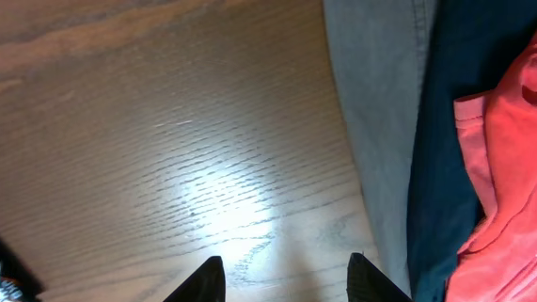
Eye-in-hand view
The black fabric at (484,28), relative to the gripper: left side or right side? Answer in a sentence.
Horizontally, the black fabric at (484,28) is offset from the gripper to the right.

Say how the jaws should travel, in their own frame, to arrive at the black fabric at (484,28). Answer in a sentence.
Move the gripper 117 mm right, 72 mm up and 125 mm forward.

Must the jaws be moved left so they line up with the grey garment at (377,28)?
no

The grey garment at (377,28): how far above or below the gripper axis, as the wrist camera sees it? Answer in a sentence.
Seen from the wrist camera, the grey garment at (377,28) sits off the gripper axis vertically, at 72 mm up.

